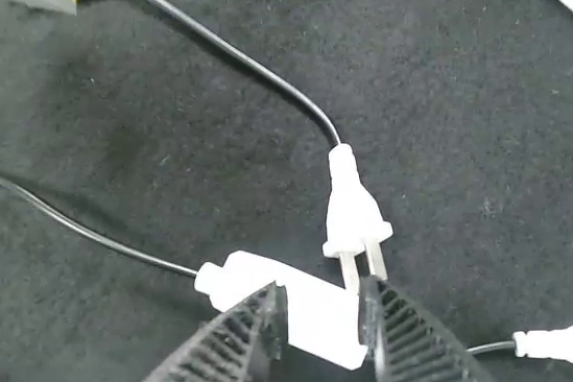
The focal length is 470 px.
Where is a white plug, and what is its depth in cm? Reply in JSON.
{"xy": [358, 230], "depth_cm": 15.9}
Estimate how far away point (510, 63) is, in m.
0.181
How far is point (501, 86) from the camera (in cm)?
17.9
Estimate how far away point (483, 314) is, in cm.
16.2
